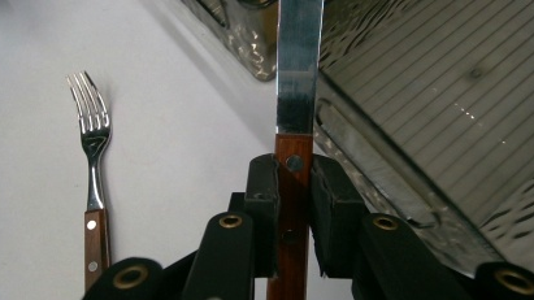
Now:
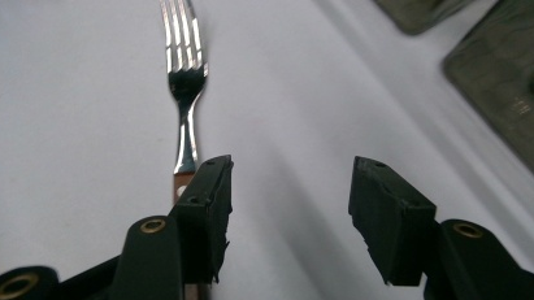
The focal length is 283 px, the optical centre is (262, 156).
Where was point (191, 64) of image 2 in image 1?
[100, 126]
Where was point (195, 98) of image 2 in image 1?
[102, 149]
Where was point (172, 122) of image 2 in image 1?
[84, 171]
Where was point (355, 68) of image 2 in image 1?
[223, 111]
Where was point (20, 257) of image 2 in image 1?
out of view
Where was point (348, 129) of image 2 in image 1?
[219, 160]
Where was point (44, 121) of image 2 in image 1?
out of view
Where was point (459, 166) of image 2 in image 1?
hidden
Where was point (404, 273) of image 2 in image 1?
on the gripper
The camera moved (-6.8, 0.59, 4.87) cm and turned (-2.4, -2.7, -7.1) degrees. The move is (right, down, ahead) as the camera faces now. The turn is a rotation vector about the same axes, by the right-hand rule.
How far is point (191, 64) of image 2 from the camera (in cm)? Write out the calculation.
In image 1: (100, 126)
Lens distortion: small
With the camera's turn undone = (100, 126) rotated by (2.4, 2.7, 7.1) degrees = (122, 96)
Shift in x = 122 − 191 = -69 px
Pixels from centre = 122 − 262 = -140 px
Depth = (focal length × move right − pixels from centre × move ahead) ÷ shift = (283 × (-6.8) − (-140) × 4.87) ÷ (-69) = (-1924.4 − (-681.8)) ÷ (-69) = -1242.6 ÷ (-69) = 18.0 cm
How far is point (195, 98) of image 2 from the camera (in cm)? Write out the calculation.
In image 1: (102, 149)
Lens distortion: small
With the camera's turn undone = (102, 149) rotated by (2.4, 2.7, 7.1) degrees = (121, 119)
Shift in x = 121 − 195 = -74 px
Pixels from centre = 121 − 262 = -141 px
Depth = (focal length × move right − pixels from centre × move ahead) ÷ shift = (283 × (-6.8) − (-141) × 4.87) ÷ (-74) = (-1924.4 − (-686.67)) ÷ (-74) = -1237.73 ÷ (-74) = 16.7 cm
